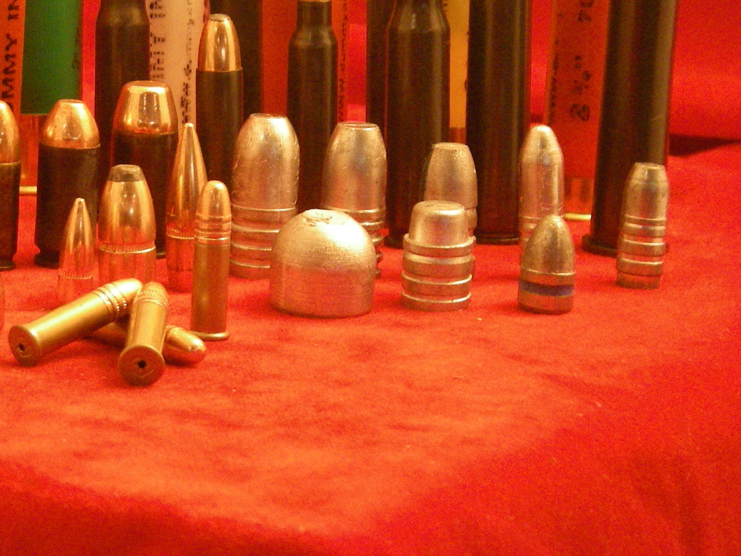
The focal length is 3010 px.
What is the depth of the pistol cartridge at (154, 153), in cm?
55.0
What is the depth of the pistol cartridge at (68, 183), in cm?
53.4
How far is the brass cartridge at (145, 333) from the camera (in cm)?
46.1
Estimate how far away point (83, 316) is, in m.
0.472
